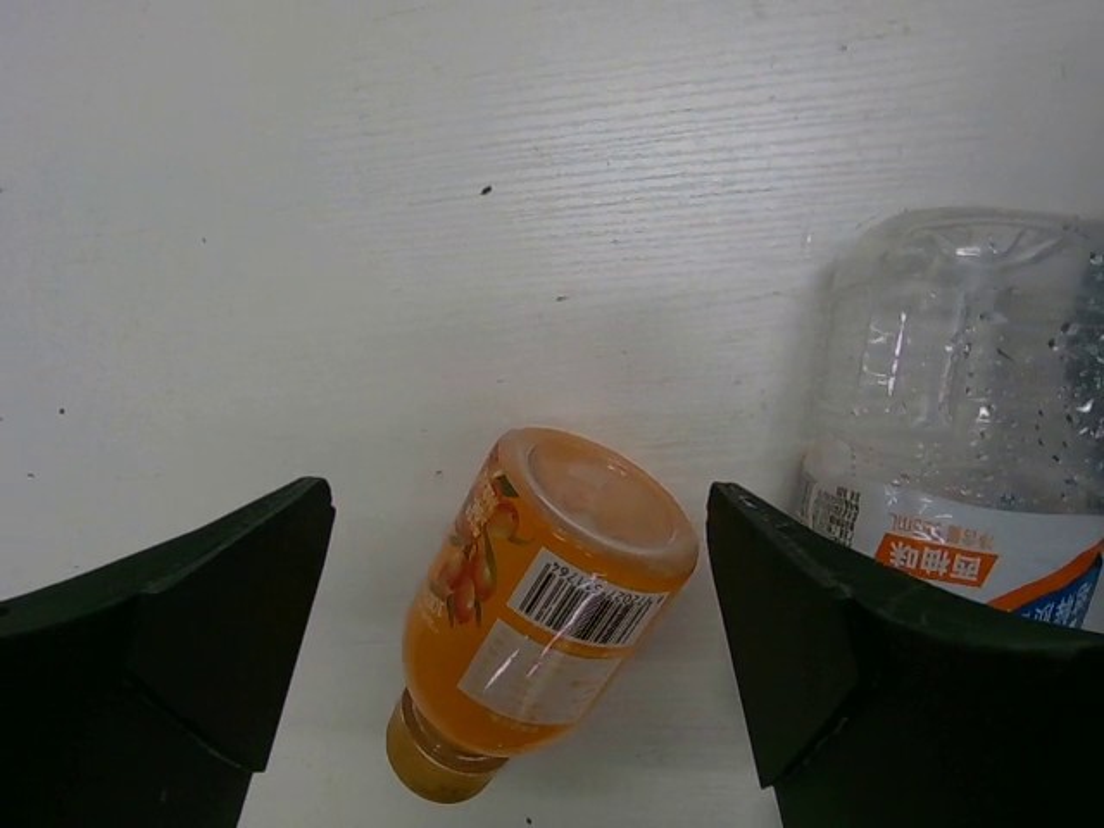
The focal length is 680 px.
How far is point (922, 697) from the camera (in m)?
0.065
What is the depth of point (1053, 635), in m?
0.068
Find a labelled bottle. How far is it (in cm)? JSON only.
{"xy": [570, 551], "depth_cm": 15.9}
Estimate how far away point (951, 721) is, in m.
0.060
